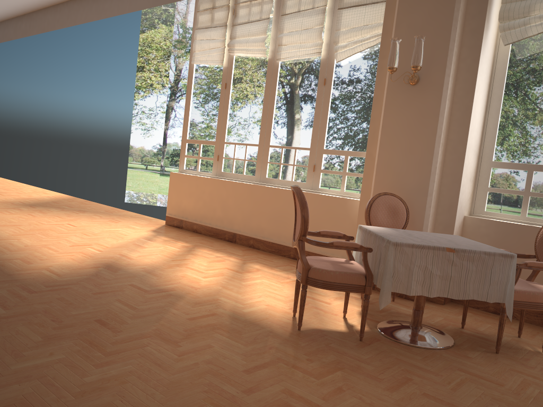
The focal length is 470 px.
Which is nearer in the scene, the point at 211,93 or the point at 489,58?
the point at 489,58

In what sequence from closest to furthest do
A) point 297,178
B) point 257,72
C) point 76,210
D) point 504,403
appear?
point 504,403 → point 297,178 → point 257,72 → point 76,210

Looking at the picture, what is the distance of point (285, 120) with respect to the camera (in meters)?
5.81

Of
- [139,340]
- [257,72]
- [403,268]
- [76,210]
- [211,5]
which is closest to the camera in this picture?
[139,340]

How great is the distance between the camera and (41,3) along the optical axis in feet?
33.4

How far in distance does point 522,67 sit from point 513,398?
9.58 feet

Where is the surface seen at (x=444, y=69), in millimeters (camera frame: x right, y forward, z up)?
(1473, 4012, 1196)

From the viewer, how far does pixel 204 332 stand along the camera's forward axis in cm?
283

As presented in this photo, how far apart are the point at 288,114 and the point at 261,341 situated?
3.58 metres

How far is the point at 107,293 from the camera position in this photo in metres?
3.37

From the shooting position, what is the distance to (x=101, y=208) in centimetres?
815

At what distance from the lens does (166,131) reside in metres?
12.8

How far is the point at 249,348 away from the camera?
2645mm

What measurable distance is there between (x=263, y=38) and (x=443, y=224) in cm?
333

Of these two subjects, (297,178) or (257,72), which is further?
(257,72)

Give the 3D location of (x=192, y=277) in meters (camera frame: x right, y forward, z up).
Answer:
(-0.69, 4.11, -0.60)

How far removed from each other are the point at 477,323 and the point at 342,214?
1813mm

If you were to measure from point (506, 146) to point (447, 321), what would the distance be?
1678 mm

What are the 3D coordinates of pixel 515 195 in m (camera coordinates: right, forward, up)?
(2.13, 4.10, 0.12)

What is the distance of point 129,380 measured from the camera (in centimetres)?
211

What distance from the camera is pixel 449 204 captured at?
13.5 feet

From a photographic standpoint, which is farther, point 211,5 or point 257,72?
point 211,5

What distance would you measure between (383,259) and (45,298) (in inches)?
86.9
